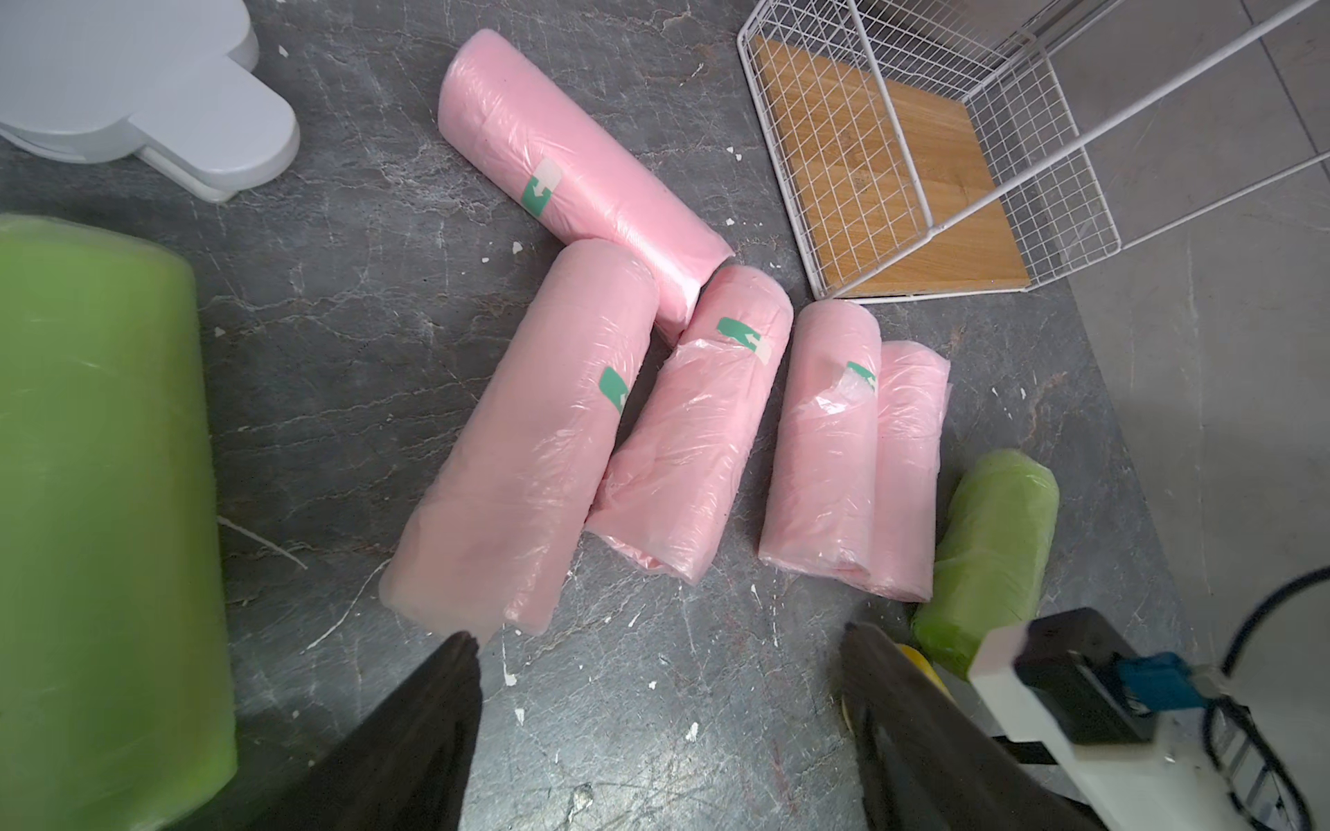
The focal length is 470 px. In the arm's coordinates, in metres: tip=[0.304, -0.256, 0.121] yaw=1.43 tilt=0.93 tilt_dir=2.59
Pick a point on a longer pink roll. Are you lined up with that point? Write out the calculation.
Longer pink roll: at (676, 469)
Going straight down, the gripper lands at: (537, 622)
Error right in the picture: about 0.036 m
Error up in the picture: about 0.052 m
Picture right, in the arm's axes = (cos(yaw), sin(yaw)) = (cos(1.43), sin(1.43)) = (0.140, 0.990)
Picture up, in the arm's axes = (-sin(yaw), cos(yaw)) = (-0.990, 0.140)
Move = error right * picture right + error up * picture up = 0.036 * (0.140, 0.990) + 0.052 * (-0.990, 0.140) = (-0.046, 0.043) m
New position = tip + move = (0.304, -0.256) + (-0.046, 0.043) = (0.258, -0.213) m
Distance to move = sqrt((-0.046)^2 + 0.043^2) = 0.063 m
Lined up (within 0.02 m)? 0.063 >= 0.02, so no
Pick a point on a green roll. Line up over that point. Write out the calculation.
Green roll: at (118, 711)
Going straight down, the gripper lands at: (537, 622)
Error right in the picture: about -0.100 m
Error up in the picture: about -0.011 m
Picture right, in the arm's axes = (cos(yaw), sin(yaw)) = (cos(1.43), sin(1.43)) = (0.140, 0.990)
Picture up, in the arm's axes = (-sin(yaw), cos(yaw)) = (-0.990, 0.140)
Move = error right * picture right + error up * picture up = -0.100 * (0.140, 0.990) + (-0.011) * (-0.990, 0.140) = (-0.003, -0.101) m
New position = tip + move = (0.304, -0.256) + (-0.003, -0.101) = (0.301, -0.357) m
Distance to move = sqrt((-0.003)^2 + (-0.101)^2) = 0.101 m
Already lined up (within 0.02 m)? 0.101 >= 0.02, so no
